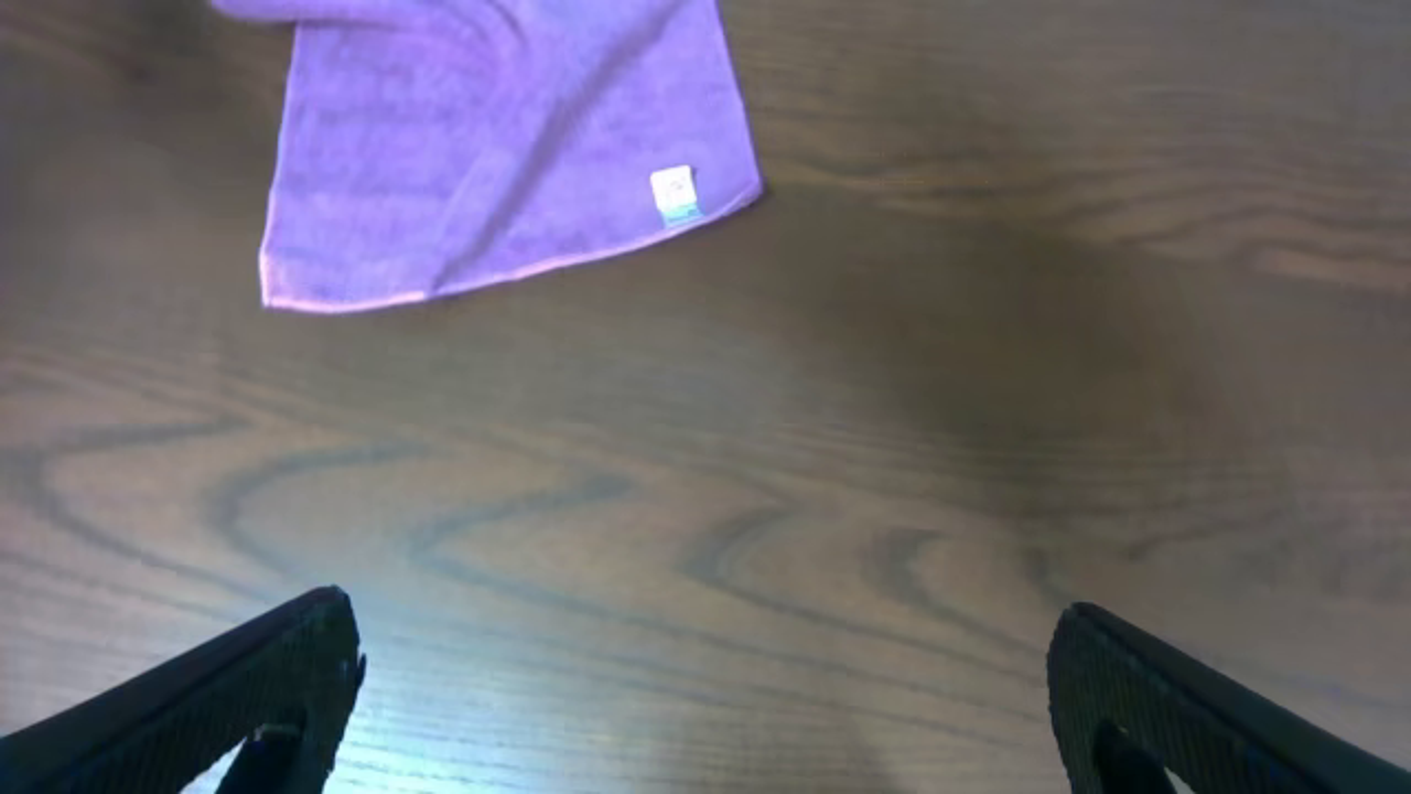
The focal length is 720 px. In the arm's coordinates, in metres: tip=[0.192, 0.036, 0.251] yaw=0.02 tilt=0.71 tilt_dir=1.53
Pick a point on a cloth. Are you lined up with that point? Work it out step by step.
Cloth: pixel (492, 117)
Where the gripper would land if lowered straight down: (672, 617)
Error right in the image: about -0.106 m
Error up in the image: about 0.269 m
Image right, in the arm's axes = (cos(yaw), sin(yaw)) = (cos(0.02), sin(0.02)) = (1.000, 0.020)
Image up, in the arm's axes = (-sin(yaw), cos(yaw)) = (-0.020, 1.000)
Move = error right * image right + error up * image up = -0.106 * (1.000, 0.020) + 0.269 * (-0.020, 1.000) = (-0.111, 0.267) m
New position = tip + move = (0.192, 0.036) + (-0.111, 0.267) = (0.081, 0.303) m
Distance to move = sqrt((-0.111)^2 + 0.267^2) = 0.289 m
Lined up (within 0.02 m)? 0.289 >= 0.02, so no
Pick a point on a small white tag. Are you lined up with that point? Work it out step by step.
Small white tag: pixel (673, 184)
Where the gripper would land if lowered straight down: (672, 617)
Error right in the image: about -0.002 m
Error up in the image: about 0.231 m
Image right, in the arm's axes = (cos(yaw), sin(yaw)) = (cos(0.02), sin(0.02)) = (1.000, 0.020)
Image up, in the arm's axes = (-sin(yaw), cos(yaw)) = (-0.020, 1.000)
Move = error right * image right + error up * image up = -0.002 * (1.000, 0.020) + 0.231 * (-0.020, 1.000) = (-0.007, 0.231) m
New position = tip + move = (0.192, 0.036) + (-0.007, 0.231) = (0.185, 0.267) m
Distance to move = sqrt((-0.007)^2 + 0.231^2) = 0.231 m
Lined up (within 0.02 m)? 0.231 >= 0.02, so no
